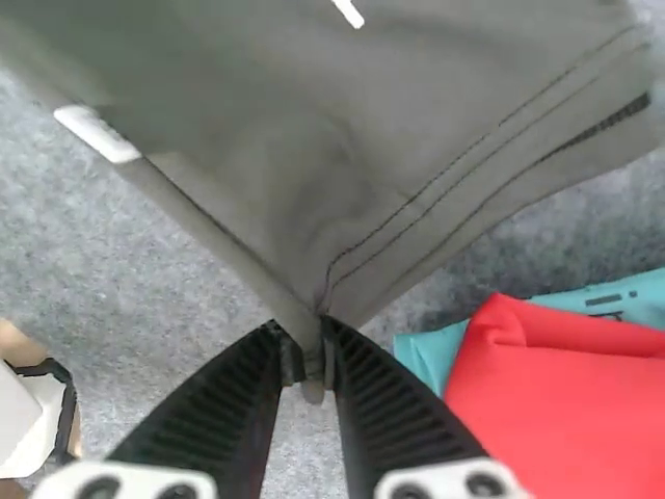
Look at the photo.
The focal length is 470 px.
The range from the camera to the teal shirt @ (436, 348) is 6 in.
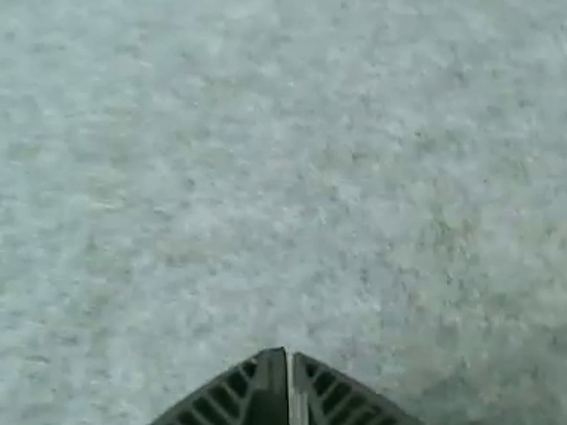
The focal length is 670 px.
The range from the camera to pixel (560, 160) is 11 in.
